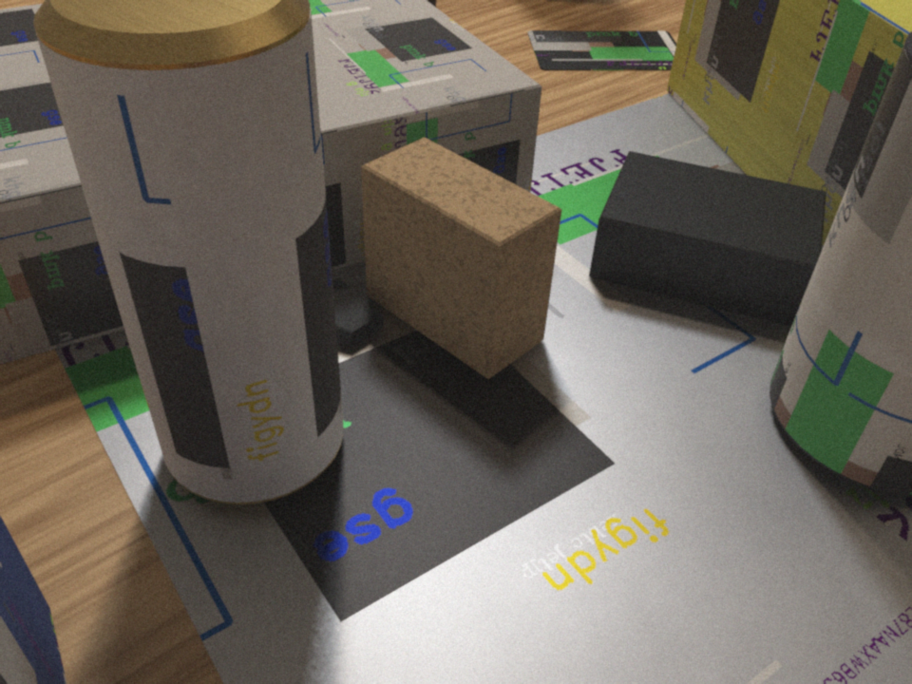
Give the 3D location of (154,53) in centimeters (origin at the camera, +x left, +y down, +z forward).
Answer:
(5.3, -5.1, 14.9)

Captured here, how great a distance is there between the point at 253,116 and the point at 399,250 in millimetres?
120

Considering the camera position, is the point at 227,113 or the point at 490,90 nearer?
the point at 227,113

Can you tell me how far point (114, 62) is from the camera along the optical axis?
0.15 metres

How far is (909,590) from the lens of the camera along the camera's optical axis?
0.22 m

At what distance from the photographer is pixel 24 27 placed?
0.34 meters

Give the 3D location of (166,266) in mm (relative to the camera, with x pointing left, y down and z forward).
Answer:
(61, -16, 178)

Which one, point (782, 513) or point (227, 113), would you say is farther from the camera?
point (782, 513)

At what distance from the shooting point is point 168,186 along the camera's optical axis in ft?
0.54

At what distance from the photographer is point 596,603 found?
0.22 metres

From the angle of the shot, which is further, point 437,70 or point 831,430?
point 437,70

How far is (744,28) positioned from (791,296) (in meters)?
0.14

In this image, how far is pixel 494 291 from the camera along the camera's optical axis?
0.25m

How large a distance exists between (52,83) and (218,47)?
1.46 inches

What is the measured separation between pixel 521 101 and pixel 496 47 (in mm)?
187

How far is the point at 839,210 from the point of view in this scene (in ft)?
0.76

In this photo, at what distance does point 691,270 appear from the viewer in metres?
0.30
